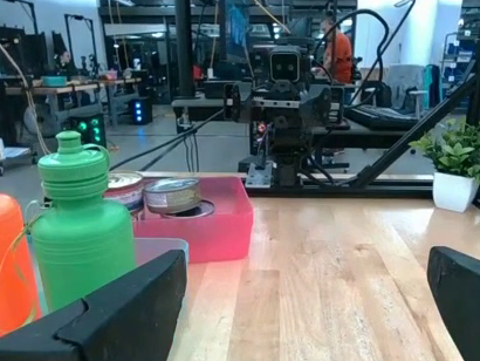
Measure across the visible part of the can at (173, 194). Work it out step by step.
Physical size ≈ 8.0 cm
Edge pixels: (145, 199), (199, 191)
Size in pixels = √((199 − 145)² + (199 − 191)²) = 55 px
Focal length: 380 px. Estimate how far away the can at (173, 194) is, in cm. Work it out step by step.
Depth = focal length × physical size ÷ size in pixels = 380 × 8.0 ÷ 55 = 55.3 cm
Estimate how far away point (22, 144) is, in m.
4.10
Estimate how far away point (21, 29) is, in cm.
407.8
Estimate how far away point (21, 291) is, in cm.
33.3
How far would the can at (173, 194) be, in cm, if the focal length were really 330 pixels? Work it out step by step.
Depth = focal length × physical size ÷ size in pixels = 330 × 8.0 ÷ 55 = 48.0 cm
